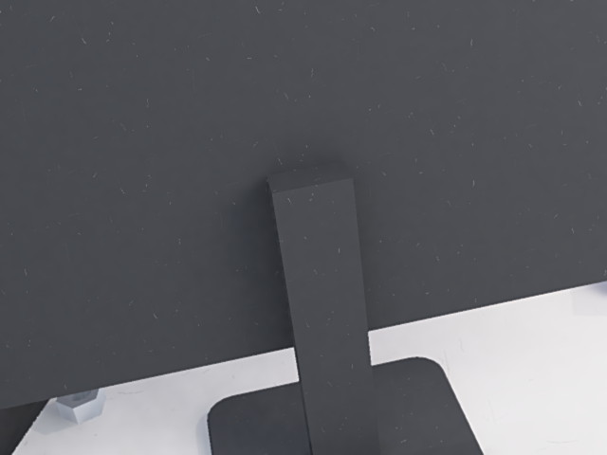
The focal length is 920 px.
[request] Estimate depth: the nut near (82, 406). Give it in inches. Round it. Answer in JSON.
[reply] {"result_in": 33}
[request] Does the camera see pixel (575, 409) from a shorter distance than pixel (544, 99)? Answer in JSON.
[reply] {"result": false}
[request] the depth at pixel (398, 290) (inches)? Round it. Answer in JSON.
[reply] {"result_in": 28}
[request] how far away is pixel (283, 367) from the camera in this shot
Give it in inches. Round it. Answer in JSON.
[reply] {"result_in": 35}
